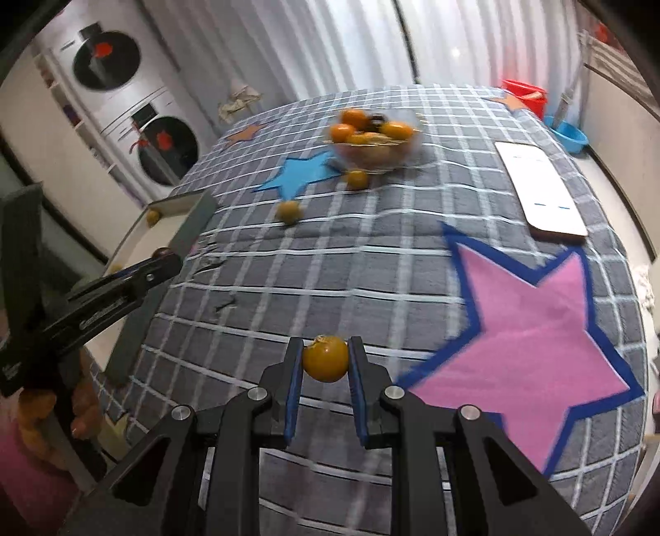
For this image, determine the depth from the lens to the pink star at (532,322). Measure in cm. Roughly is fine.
13 centimeters
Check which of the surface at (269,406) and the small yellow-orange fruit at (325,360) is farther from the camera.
the small yellow-orange fruit at (325,360)
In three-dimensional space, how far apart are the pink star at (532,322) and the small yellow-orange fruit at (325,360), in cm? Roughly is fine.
15 centimeters
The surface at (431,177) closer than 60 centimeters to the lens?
yes
